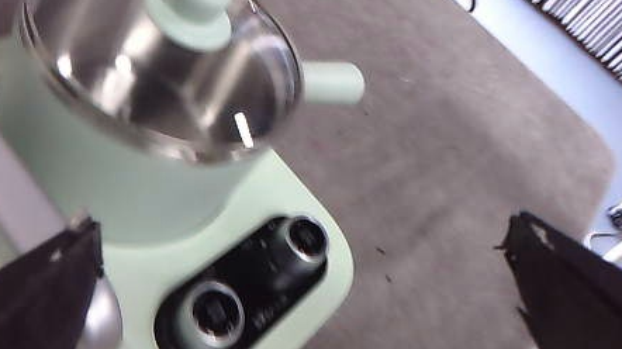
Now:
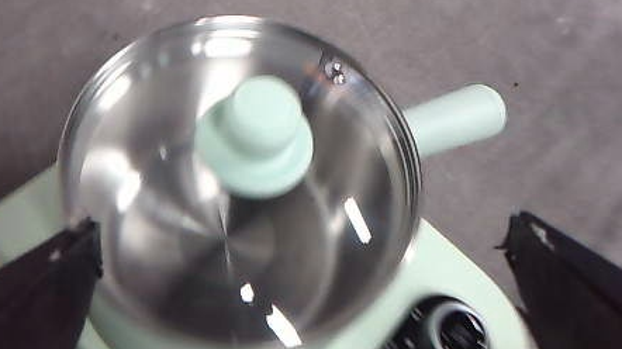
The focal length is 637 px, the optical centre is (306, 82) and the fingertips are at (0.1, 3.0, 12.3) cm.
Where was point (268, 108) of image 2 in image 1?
out of view
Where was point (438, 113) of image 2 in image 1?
[314, 72]
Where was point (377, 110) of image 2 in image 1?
[276, 40]
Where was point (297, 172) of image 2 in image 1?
[218, 40]
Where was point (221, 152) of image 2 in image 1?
[165, 11]
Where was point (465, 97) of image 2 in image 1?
[335, 68]
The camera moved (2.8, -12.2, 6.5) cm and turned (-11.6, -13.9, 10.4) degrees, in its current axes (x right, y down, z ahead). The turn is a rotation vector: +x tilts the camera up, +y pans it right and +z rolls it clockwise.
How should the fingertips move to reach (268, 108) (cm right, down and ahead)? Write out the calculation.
Same point in image 1: out of view, so can't triangulate
Depth by eye ≈ 24.8 cm
Right of the camera = (x − centre x) × depth ÷ focal length = (268 − 306) × 24.8 ÷ 637 = -1.5 cm
Down from the camera = (y − centre y) × depth ÷ focal length = (108 − 82) × 24.8 ÷ 637 = 1.0 cm
Offset = (right, down, depth) − fingertips = (-1.5, 1.0, 24.8) − (0.1, 3.0, 12.3) = (-1.6, -2.0, 12.5) cm
Between the fingers? no
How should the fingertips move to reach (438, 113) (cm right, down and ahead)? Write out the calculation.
Same point in image 1: (314, 72)
Lens distortion: small
Without the rotation = (314, 72) rotated by (11.6, 13.9, -10.4) degrees = (460, -78)
Disparity in y = -78 − 113 = -191 px
Pixels from centre = -78 − 82 = -160 px
Depth = (focal length × move down − pixels from centre × move ahead) ÷ disparity = (637 × (-12.2) − (-160) × 6.5) ÷ (-191) = (-7771.4 − (-1040)) ÷ (-191) = -6731.4 ÷ (-191) = 35.2 cm
Right of the camera = (x − centre x) × depth ÷ focal length = (438 − 306) × 35.2 ÷ 637 = 7.3 cm
Down from the camera = (y − centre y) × depth ÷ focal length = (113 − 82) × 35.2 ÷ 637 = 1.7 cm
Offset = (right, down, depth) − fingertips = (7.3, 1.7, 35.2) − (0.1, 3.0, 12.3) = (7.2, -1.3, 22.9) cm
Between the fingers? no
